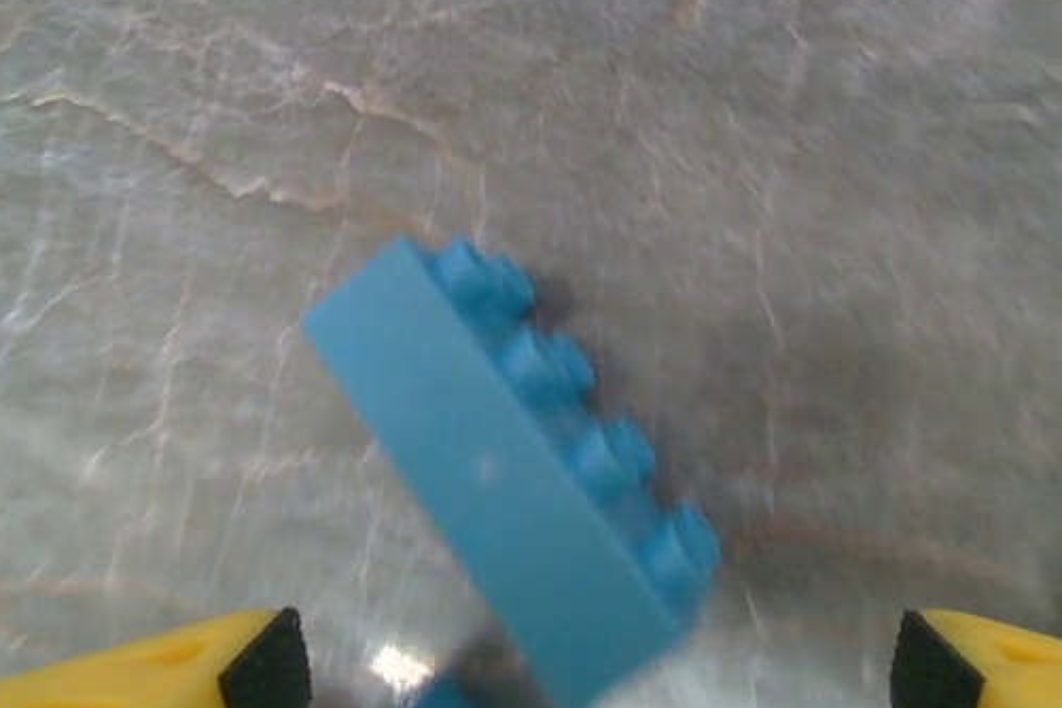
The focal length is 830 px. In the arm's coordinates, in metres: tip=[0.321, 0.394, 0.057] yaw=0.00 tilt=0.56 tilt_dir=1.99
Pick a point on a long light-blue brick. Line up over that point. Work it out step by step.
Long light-blue brick: pixel (522, 471)
Where the gripper would land: (616, 626)
Offset right in the image ≈ -0.012 m
Offset up in the image ≈ 0.018 m
Image right, in the arm's axes = (cos(yaw), sin(yaw)) = (cos(0.00), sin(0.00)) = (1.000, 0.000)
Image up, in the arm's axes = (-sin(yaw), cos(yaw)) = (0.000, 1.000)
Move = offset right · image right + offset up · image up = -0.012 · (1.000, 0.000) + 0.018 · (0.000, 1.000) = (-0.012, 0.018) m
Goal = tip + move = (0.321, 0.394) + (-0.012, 0.018) = (0.309, 0.412) m
Length of the move = √((-0.012)² + 0.018²) = 0.022 m
Already lined up (within 0.02 m)? 0.022 ≥ 0.02, so no
